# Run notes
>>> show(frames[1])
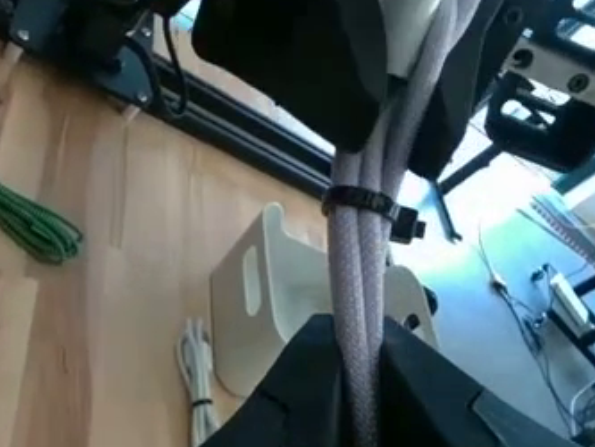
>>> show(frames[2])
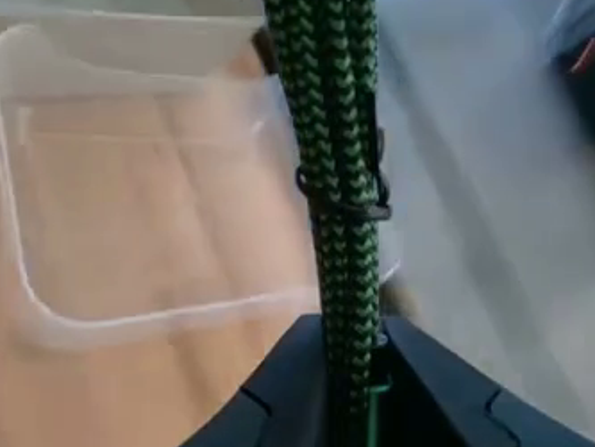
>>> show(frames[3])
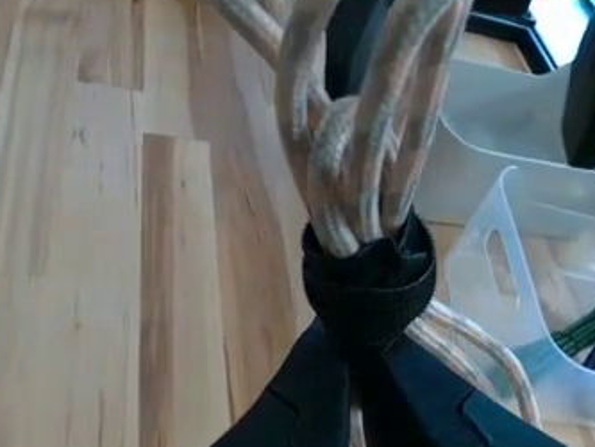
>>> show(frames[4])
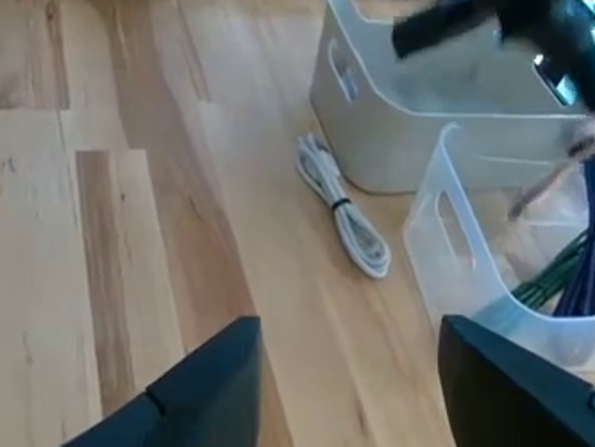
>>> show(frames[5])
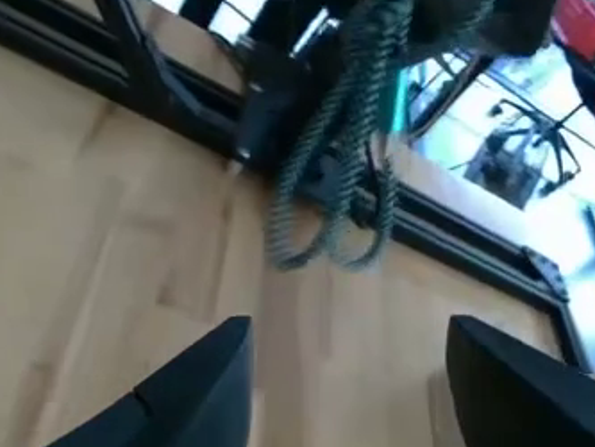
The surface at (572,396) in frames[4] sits 7.1 cm from the camera.
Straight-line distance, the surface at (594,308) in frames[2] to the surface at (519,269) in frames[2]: 38.2 cm.
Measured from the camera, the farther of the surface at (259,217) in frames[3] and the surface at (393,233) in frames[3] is the surface at (259,217) in frames[3].
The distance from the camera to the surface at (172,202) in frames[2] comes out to 35.2 cm.
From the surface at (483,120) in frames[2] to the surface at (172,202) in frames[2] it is 202.9 cm.
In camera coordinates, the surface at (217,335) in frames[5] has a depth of 9.6 cm.
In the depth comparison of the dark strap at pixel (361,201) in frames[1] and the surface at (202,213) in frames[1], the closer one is the dark strap at pixel (361,201) in frames[1].
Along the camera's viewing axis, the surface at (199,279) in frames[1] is 47.8 cm out.
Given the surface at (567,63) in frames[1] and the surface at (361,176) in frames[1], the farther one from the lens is the surface at (567,63) in frames[1].
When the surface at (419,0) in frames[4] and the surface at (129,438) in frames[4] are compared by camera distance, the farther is the surface at (419,0) in frames[4].
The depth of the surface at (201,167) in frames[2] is 37.2 cm.
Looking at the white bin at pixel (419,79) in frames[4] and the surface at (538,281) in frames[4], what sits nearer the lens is the surface at (538,281) in frames[4].
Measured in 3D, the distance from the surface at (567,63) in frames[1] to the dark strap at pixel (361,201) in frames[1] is 11.6 cm.
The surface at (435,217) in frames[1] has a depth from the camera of 324.2 cm.
